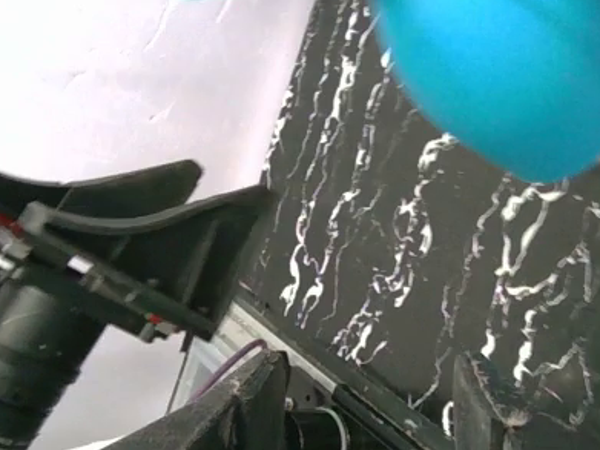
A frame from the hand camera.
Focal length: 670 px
Would you say the point at (46, 3) is behind the point at (186, 237), depth-wise, from the camera's view? Answer yes or no. Yes.
What's the camera's distance to the point at (137, 71)? 0.720m.
Of the point at (381, 240) and the point at (573, 109), which lies nearer to the camera? The point at (573, 109).
Judging by depth only, is the point at (164, 344) nearer to the viewer than the point at (330, 165)? Answer yes or no. No.
